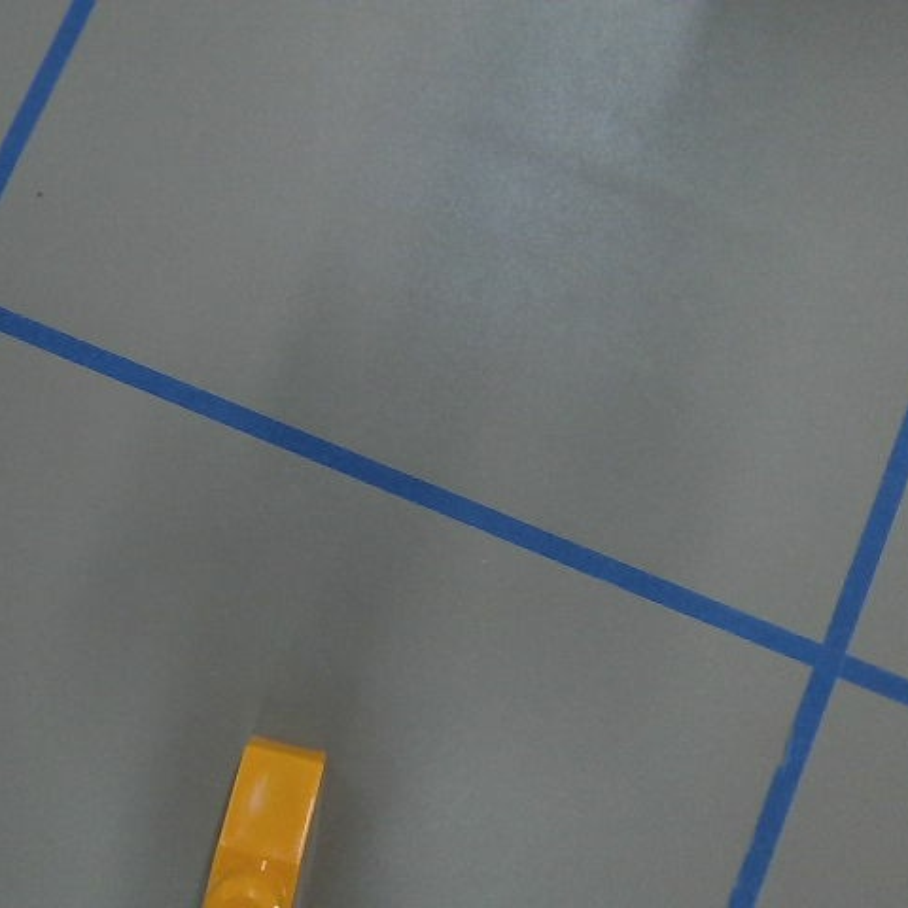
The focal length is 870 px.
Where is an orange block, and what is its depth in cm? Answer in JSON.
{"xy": [267, 823], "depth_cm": 32.1}
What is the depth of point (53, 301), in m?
0.374
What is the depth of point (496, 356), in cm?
37.0
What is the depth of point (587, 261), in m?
0.374
